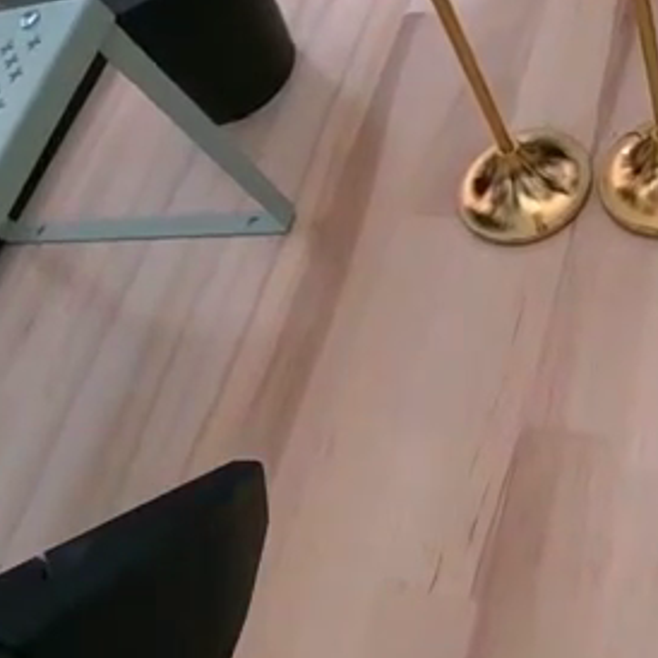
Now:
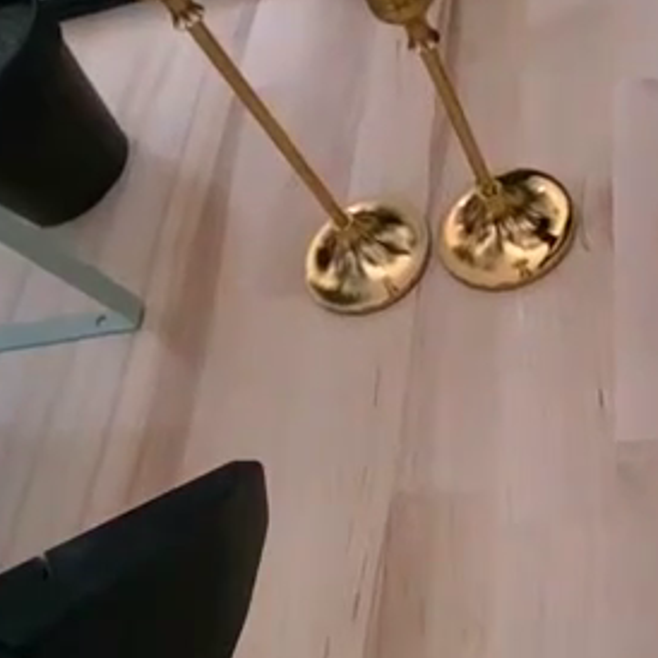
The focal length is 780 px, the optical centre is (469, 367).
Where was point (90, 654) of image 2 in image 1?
on the gripper
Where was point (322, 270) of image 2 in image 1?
[478, 194]
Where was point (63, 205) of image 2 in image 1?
[232, 103]
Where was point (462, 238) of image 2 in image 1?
[627, 180]
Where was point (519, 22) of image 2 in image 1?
out of view
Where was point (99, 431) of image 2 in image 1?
[240, 325]
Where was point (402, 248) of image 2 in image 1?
[561, 186]
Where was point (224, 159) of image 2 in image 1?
[388, 78]
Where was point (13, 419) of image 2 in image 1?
[161, 303]
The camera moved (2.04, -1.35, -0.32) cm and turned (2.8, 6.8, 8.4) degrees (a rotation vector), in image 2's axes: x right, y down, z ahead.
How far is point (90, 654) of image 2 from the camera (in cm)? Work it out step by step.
Same point in image 1: it moves with the camera, so can't triangulate
Depth by eye ~ 6.6 cm
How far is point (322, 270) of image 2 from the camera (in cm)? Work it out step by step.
Same point in image 1: (478, 194)
Lens distortion: small
With the camera's turn undone = (478, 194) rotated by (-2.8, -6.8, -8.4) degrees = (363, 240)
Disparity in x = 363 - 322 = 41 px
Pixels from centre = 363 - 469 = -106 px
Depth = (focal length * move right - pixels from centre * move ahead) / disparity = (780 * 2.04 - (-106) * (-0.32)) / 41 = (1591.2 - 33.92) / 41 = 1557.28 / 41 = 38.0 cm
